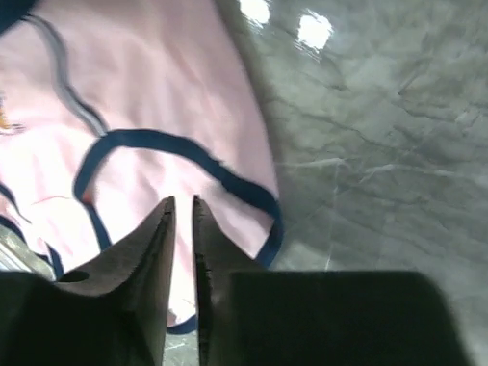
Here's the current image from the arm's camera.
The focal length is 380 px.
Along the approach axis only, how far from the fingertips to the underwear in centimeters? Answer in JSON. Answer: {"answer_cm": 5.1}
